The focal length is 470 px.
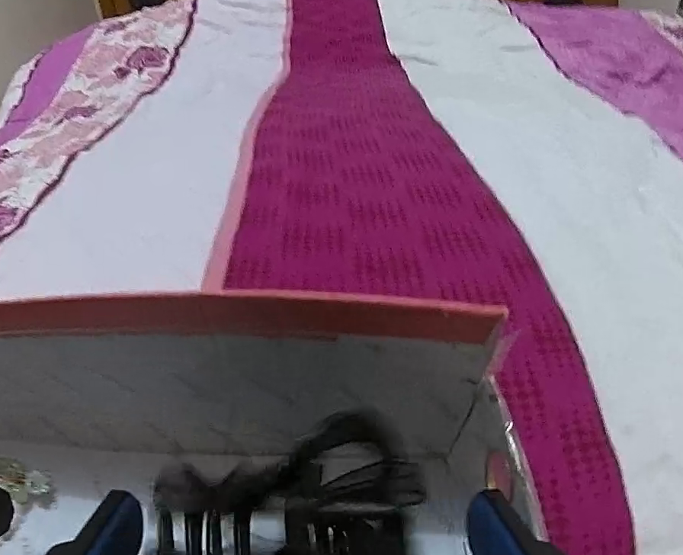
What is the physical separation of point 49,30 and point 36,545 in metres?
2.827

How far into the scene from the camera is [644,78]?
2.297 feet

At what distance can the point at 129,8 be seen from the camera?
97.00 inches

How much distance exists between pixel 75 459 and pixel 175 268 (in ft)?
0.426

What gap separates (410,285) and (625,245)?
6.13 inches

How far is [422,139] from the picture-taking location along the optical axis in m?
0.405

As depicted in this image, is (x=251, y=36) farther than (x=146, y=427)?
Yes

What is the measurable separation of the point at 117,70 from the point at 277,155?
61.4cm

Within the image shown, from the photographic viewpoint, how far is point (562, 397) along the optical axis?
17.9 cm

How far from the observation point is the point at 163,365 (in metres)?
0.133

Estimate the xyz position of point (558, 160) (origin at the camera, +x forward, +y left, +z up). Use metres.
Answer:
(0.372, -0.189, 0.109)

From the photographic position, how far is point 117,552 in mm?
78

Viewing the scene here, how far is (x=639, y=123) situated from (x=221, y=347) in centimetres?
57.3

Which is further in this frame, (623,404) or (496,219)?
(496,219)

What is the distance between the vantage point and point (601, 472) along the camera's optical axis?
0.491 feet

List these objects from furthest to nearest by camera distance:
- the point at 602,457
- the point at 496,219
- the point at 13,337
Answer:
the point at 496,219
the point at 602,457
the point at 13,337

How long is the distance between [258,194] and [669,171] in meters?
0.385

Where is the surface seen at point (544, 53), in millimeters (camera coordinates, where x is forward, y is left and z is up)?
(721, -365, 418)

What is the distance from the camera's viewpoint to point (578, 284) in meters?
0.237

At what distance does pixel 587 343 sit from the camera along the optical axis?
0.203 metres

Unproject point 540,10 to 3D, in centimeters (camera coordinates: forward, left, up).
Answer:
(87.2, -45.2, 62.8)

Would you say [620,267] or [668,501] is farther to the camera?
[620,267]

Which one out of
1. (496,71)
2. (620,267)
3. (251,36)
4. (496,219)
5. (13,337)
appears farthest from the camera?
(251,36)
